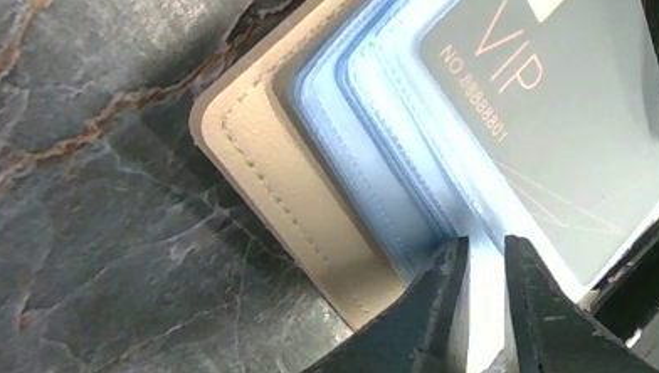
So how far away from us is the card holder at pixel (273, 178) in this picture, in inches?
The camera is separated from the card holder at pixel (273, 178) by 4.7 inches.
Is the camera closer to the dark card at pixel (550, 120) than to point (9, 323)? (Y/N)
N.
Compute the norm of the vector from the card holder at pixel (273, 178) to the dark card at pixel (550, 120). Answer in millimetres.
A straight line from the card holder at pixel (273, 178) to the dark card at pixel (550, 120) would be 57 millimetres long.
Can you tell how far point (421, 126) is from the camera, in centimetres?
Point (421, 126) is at a depth of 12.4 centimetres.
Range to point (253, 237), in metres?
From the viewpoint of this photo, point (253, 237) is 0.128 metres away.
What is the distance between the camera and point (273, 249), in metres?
The estimated depth of point (273, 249) from the camera is 0.131 metres.
